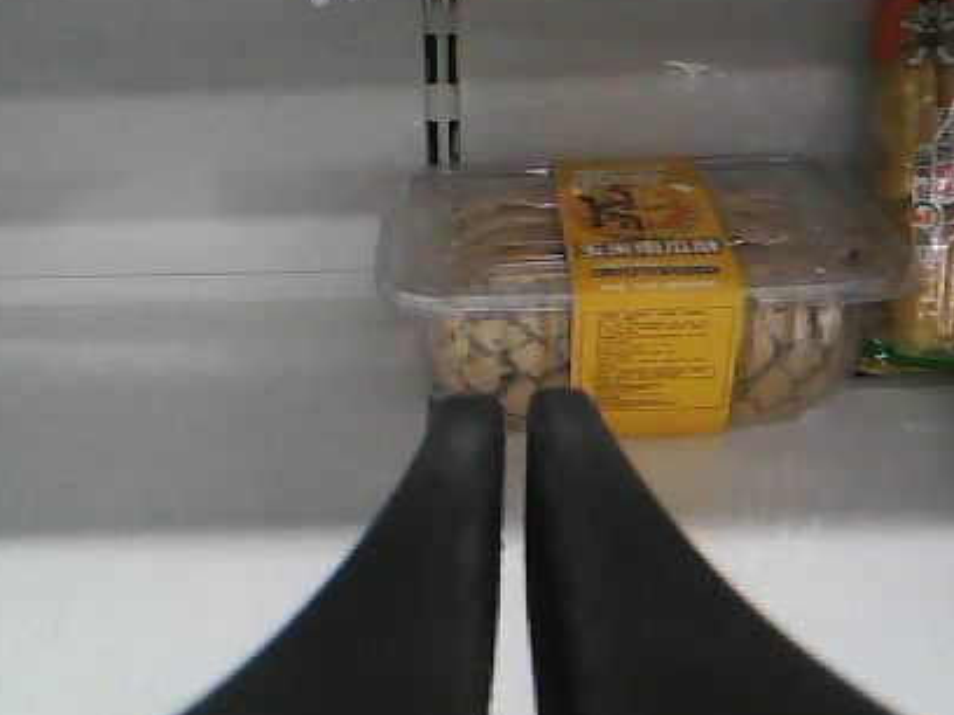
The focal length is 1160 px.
### The yellow label is to the right of the end effector, true?
yes

### Please estimate how far the yellow label lies ahead of the gripper tips along its pointing axis.
The axial distance from the jaws to the yellow label is 35.4cm.

